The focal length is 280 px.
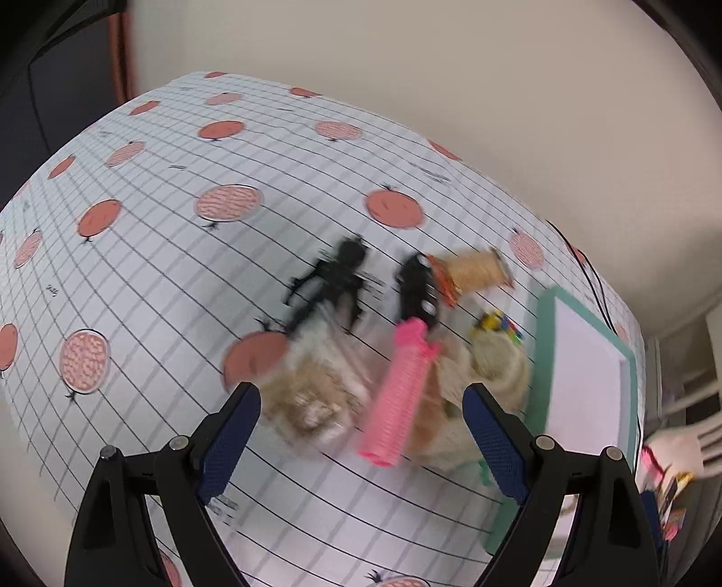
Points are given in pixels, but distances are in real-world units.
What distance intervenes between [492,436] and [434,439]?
9.3 centimetres

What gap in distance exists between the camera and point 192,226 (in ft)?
0.75

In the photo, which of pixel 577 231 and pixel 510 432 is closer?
pixel 510 432

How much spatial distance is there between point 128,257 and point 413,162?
1.228 ft

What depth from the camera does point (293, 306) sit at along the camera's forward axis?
0.22 m

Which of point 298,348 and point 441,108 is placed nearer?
point 298,348

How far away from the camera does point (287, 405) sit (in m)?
0.15

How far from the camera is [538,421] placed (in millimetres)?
195

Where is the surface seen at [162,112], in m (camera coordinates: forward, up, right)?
(0.317, 0.371, -0.370)

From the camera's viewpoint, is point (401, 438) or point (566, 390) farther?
point (566, 390)

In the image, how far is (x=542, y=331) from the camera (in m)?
0.26

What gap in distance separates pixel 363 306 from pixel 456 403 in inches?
4.30

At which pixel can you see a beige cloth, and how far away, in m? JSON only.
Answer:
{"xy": [488, 370], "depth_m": 0.178}

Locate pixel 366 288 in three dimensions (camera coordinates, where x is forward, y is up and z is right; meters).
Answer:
(0.239, 0.019, 0.006)

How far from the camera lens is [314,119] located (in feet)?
1.18

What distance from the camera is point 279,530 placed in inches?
5.49

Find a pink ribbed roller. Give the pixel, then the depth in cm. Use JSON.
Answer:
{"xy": [395, 393], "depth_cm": 17.4}

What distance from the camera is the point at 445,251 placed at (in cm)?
28.3

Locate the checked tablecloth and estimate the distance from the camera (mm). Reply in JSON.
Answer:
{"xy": [136, 271], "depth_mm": 193}

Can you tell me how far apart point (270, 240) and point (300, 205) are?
0.182 ft
